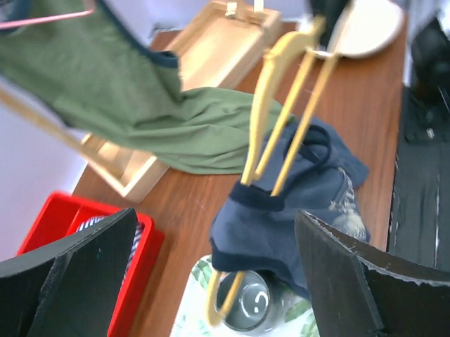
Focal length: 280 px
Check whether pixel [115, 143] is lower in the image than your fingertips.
No
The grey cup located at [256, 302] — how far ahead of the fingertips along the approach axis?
4.7 centimeters
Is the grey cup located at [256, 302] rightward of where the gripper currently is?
Yes
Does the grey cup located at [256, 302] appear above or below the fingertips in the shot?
Below
